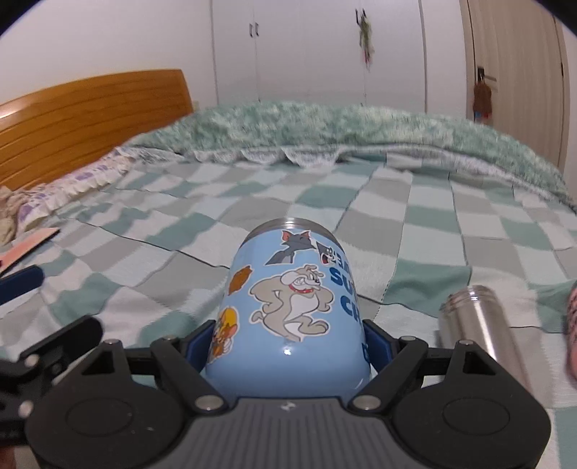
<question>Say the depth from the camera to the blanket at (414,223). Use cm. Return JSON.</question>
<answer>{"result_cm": 40.1}</answer>
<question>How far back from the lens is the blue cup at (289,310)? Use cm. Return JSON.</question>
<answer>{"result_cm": 9.9}</answer>
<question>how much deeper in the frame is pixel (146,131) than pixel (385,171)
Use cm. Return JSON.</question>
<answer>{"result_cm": 76.3}</answer>
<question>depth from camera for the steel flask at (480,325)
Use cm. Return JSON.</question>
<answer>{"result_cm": 15.4}</answer>
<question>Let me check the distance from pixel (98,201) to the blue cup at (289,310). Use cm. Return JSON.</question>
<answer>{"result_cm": 82.6}</answer>
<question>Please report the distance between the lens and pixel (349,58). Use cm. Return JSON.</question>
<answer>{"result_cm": 145.1}</answer>
